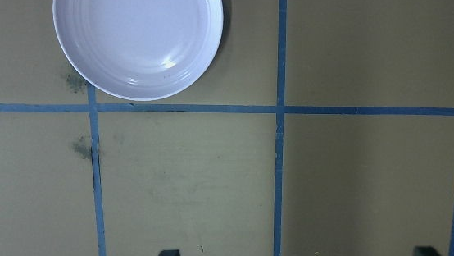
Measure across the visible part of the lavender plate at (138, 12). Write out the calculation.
Actual span ≈ 19.7 cm
Edges: (52, 12), (223, 12)
Span in the image = 223 - 52 = 171 px
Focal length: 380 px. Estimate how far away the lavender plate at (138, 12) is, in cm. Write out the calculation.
Distance = focal length * actual span / span in the image = 380 * 19.7 / 171 = 43.8 cm
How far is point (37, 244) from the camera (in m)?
0.52
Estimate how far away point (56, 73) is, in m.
0.47
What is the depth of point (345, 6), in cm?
45.7
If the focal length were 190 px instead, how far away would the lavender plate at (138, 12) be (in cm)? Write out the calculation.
Distance = focal length * actual span / span in the image = 190 * 19.7 / 171 = 21.9 cm
